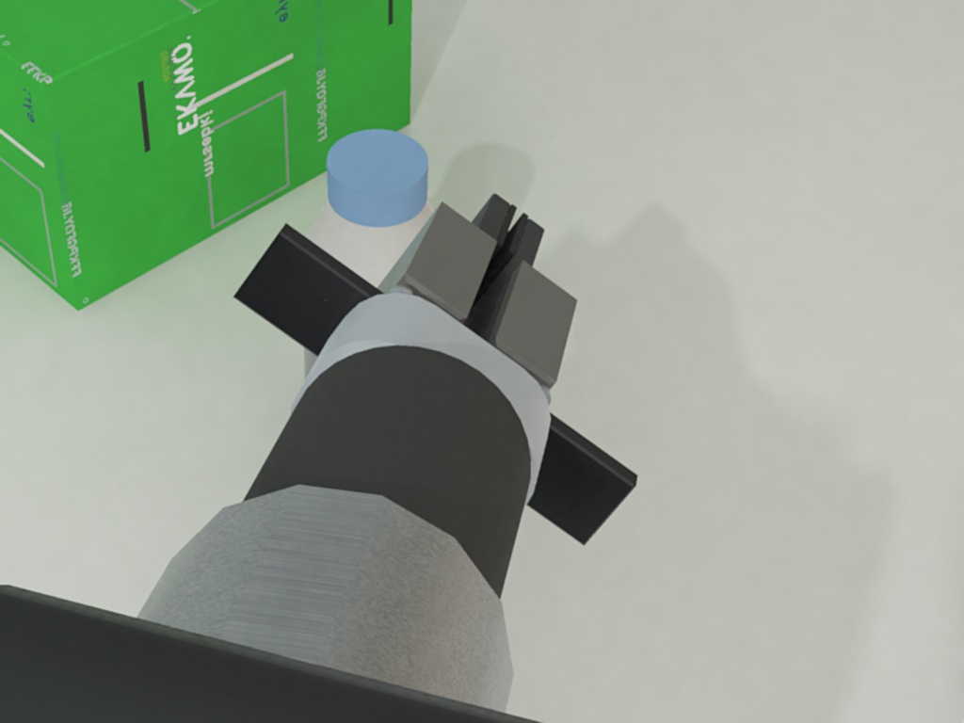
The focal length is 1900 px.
The front-to-back separation from the surface at 938,619 back to the surface at 462,203 is 13 centimeters.
Compared with the surface at 270,684, the surface at 506,430 is farther from the lens by 12 centimeters.
From the surface at 506,430 to the surface at 270,684 it is 12 centimeters.
